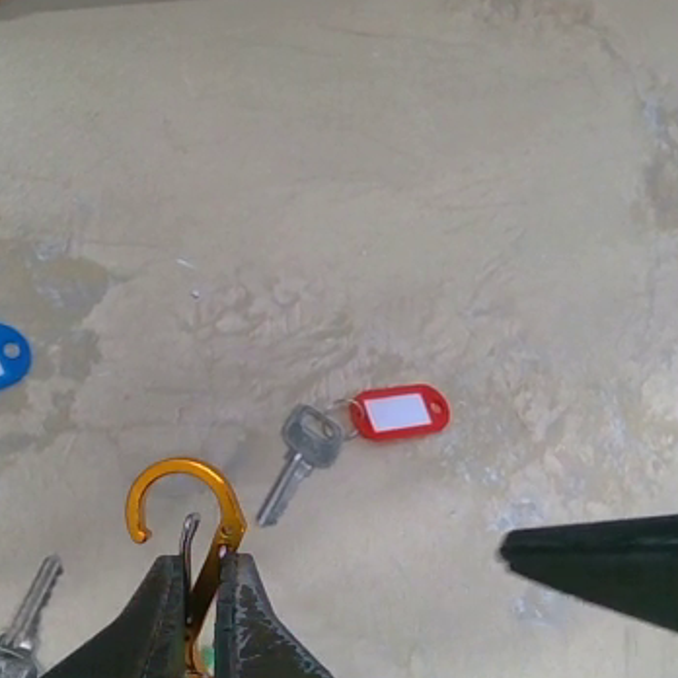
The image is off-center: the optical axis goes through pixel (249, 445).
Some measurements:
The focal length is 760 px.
Please state where the red tag is relative to the camera as three numbers (x, y, z) in mm, using axes x right, y up, z forward.
Answer: 67, 15, 316
